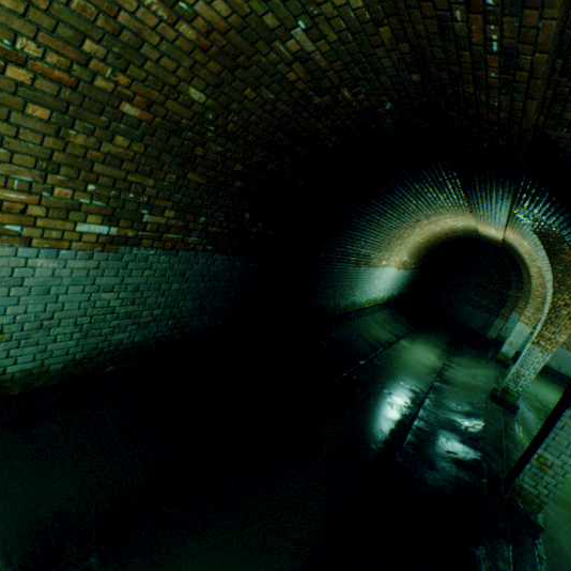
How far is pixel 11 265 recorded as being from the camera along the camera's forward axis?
8.93 ft

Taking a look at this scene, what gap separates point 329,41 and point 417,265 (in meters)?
15.5

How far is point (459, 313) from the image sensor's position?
1884 cm

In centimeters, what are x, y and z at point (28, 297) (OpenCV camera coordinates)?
(-227, 11, 295)

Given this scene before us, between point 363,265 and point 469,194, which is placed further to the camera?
point 363,265

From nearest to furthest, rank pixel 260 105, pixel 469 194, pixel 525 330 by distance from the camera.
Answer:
pixel 260 105 < pixel 469 194 < pixel 525 330

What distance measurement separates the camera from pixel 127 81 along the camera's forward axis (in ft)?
8.21

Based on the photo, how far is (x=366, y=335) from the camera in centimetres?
1136

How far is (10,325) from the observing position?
9.64ft

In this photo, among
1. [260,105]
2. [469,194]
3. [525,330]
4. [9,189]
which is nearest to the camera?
[9,189]

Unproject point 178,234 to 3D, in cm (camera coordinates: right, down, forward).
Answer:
(-125, -59, 395)

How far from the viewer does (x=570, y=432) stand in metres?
4.57

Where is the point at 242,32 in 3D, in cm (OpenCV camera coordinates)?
(-31, -183, 249)

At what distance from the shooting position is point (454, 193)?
7606mm

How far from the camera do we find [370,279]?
11482mm

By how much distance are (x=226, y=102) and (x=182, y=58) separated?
0.60m

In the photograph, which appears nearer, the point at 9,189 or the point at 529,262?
the point at 9,189

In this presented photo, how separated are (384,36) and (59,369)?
4284 mm

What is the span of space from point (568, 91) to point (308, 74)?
1957 mm

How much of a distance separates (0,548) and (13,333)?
170 cm

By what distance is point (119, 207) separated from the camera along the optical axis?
3.21 meters

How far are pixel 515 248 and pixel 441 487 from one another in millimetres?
10582

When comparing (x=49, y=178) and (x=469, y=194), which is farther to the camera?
(x=469, y=194)
